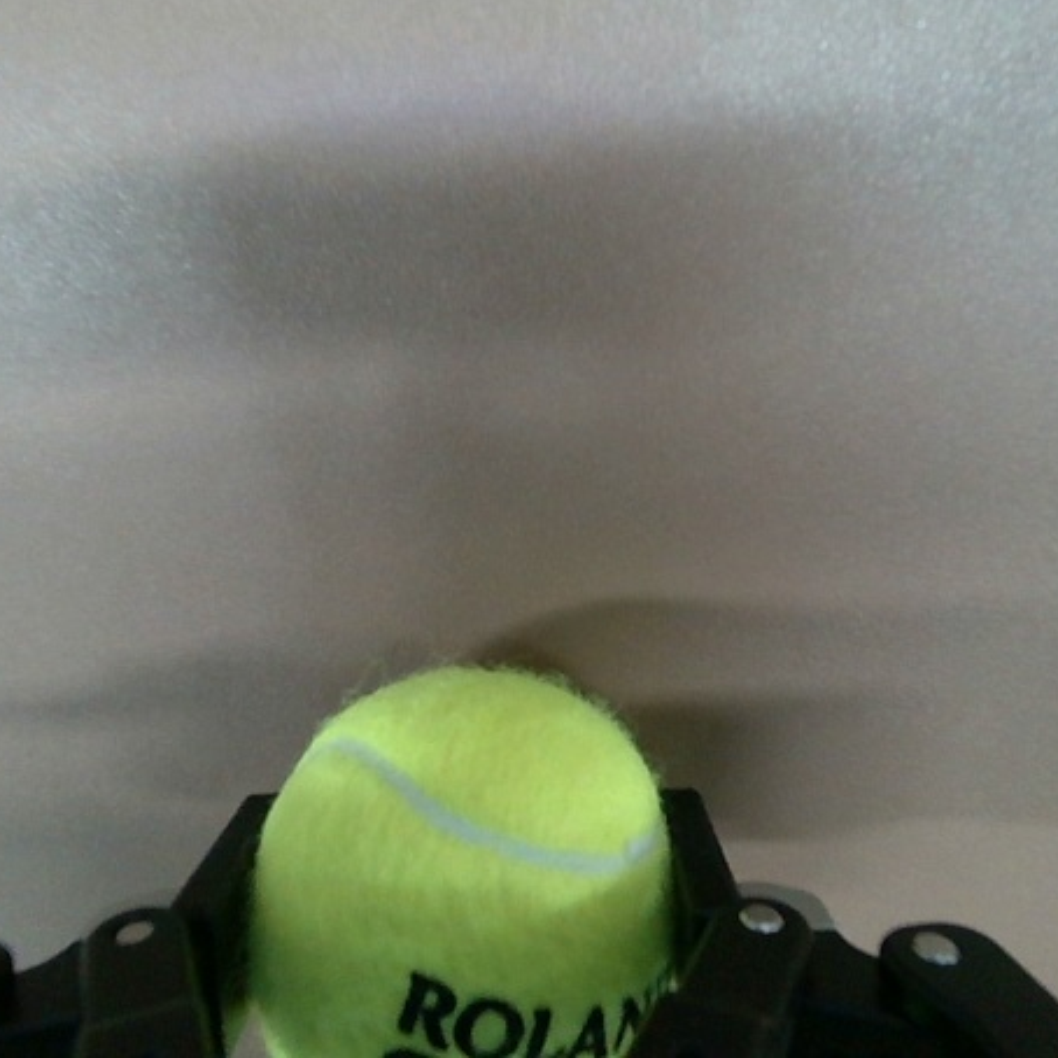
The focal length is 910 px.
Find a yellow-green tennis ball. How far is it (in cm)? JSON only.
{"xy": [462, 893], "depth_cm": 11.1}
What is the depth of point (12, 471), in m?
0.166
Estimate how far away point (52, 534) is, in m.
0.170
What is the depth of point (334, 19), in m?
0.130
